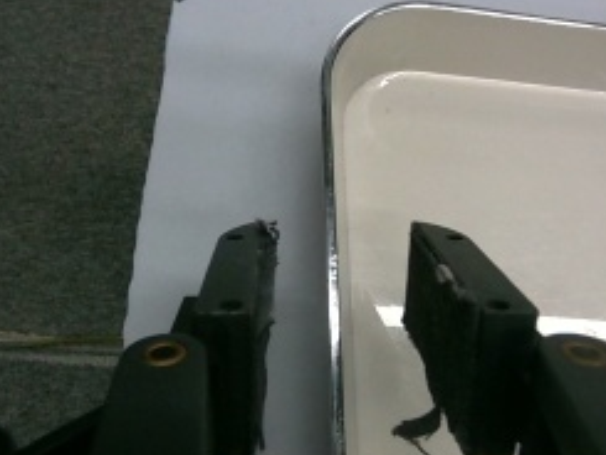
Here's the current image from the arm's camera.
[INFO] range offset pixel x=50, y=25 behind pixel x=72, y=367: 22.0 cm
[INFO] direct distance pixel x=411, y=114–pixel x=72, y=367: 69.9 cm
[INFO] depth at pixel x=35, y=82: 89.2 cm
